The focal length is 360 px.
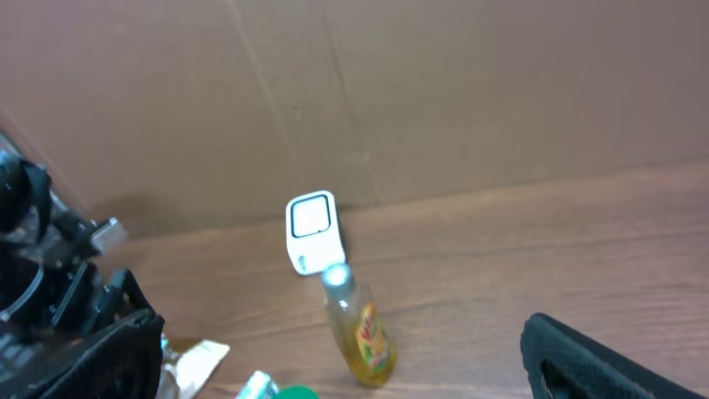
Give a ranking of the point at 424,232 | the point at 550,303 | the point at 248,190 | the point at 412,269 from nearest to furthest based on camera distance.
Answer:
the point at 550,303 → the point at 412,269 → the point at 424,232 → the point at 248,190

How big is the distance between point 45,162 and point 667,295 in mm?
1220

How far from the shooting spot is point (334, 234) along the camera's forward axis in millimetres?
588

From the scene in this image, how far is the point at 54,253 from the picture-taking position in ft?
1.156

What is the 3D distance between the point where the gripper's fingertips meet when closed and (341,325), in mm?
288

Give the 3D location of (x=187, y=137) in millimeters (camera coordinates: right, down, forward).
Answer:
(-339, -124, 742)

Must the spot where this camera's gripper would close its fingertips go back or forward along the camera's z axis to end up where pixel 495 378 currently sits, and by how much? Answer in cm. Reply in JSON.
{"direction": "forward", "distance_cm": 29.0}

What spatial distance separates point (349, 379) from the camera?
433 millimetres

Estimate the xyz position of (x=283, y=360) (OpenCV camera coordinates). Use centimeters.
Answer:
(-9.2, 22.0, 48.4)

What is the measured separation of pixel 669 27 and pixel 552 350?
24.22 inches

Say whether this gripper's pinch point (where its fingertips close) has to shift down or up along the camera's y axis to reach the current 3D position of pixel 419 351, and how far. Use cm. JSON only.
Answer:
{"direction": "down", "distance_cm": 15.3}

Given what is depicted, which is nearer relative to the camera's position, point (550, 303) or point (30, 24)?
point (550, 303)

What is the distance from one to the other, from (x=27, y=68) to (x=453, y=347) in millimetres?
951

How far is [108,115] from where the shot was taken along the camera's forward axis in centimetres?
75.5

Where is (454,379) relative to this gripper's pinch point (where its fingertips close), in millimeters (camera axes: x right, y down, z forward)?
(115, 167, 302)

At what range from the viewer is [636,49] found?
0.503 metres

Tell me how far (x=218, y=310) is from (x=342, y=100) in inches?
16.44

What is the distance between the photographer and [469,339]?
432mm

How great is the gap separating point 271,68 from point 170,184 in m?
0.403

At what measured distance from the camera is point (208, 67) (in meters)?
0.640

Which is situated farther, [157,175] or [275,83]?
[157,175]

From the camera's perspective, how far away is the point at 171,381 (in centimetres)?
46.8

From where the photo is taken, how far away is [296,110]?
65.3 cm

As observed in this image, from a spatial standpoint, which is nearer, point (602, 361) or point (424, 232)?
point (602, 361)

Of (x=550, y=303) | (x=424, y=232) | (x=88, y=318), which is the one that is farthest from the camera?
(x=424, y=232)

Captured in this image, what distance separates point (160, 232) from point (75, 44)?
46.3cm

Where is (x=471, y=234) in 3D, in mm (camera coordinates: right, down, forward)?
(194, 59, 582)
